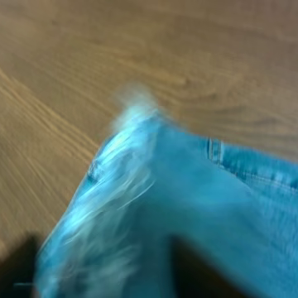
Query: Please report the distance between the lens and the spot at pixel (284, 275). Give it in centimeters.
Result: 22.1 centimeters.
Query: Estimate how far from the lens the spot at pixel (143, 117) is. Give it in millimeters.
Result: 314 millimeters.
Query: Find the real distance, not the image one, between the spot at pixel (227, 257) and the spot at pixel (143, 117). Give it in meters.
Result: 0.165 meters.
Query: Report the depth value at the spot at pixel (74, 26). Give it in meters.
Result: 0.415 meters.
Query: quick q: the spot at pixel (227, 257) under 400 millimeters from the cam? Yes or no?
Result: Yes.
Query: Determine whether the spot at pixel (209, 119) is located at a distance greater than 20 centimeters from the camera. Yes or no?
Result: Yes.
